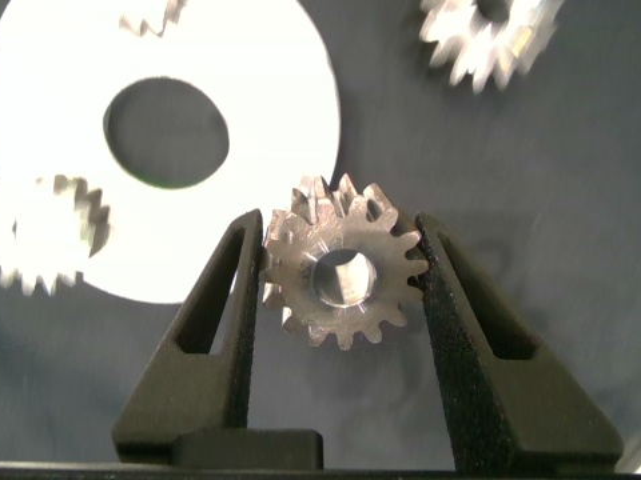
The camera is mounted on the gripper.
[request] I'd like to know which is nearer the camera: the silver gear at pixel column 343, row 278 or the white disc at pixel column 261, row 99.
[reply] The silver gear
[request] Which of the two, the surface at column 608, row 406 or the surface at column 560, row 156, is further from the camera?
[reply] The surface at column 608, row 406
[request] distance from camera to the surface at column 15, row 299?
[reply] About 188 mm
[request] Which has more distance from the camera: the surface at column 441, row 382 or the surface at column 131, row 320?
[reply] The surface at column 131, row 320
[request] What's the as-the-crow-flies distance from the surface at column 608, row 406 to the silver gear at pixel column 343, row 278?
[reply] About 220 mm
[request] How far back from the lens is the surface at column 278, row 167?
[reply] About 185 mm
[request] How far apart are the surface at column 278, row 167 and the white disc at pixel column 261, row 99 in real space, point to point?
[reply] About 29 mm
